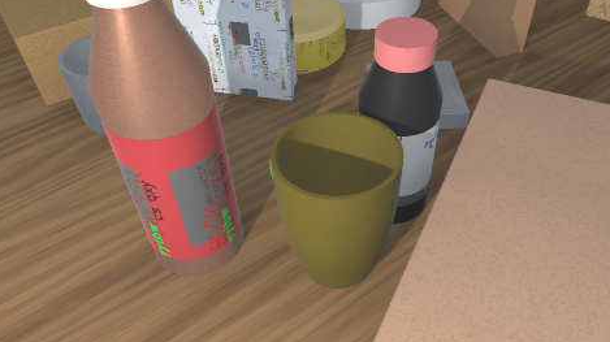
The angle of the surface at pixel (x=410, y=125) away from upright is 0°.
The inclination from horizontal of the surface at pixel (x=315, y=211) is 89°.
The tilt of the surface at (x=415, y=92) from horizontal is 68°.
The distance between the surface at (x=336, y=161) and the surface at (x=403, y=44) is 7.2cm.
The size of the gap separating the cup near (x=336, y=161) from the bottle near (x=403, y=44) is 0.6cm.
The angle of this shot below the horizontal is 43°.
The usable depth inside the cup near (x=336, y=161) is 7.8cm.
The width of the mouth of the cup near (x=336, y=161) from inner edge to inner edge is 5.8cm.
